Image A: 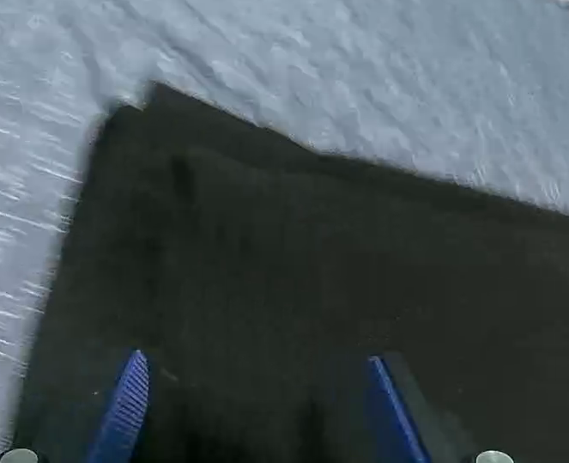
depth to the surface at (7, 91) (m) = 0.184
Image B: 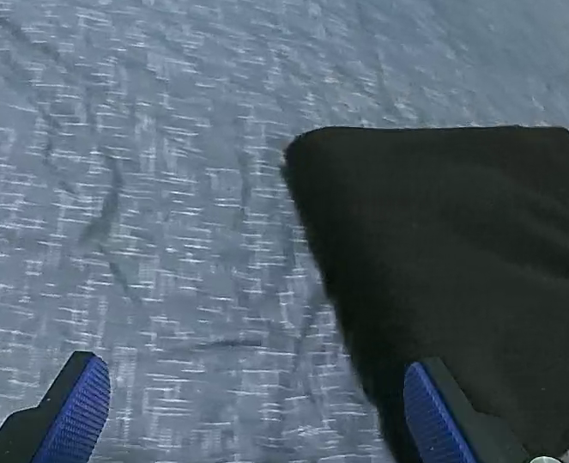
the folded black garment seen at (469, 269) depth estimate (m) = 0.280
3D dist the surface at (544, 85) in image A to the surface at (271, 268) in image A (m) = 0.266
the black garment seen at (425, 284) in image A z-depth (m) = 0.203
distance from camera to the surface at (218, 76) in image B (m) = 0.325
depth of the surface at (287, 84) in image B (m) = 0.344
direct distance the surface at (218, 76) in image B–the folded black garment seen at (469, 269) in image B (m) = 0.194
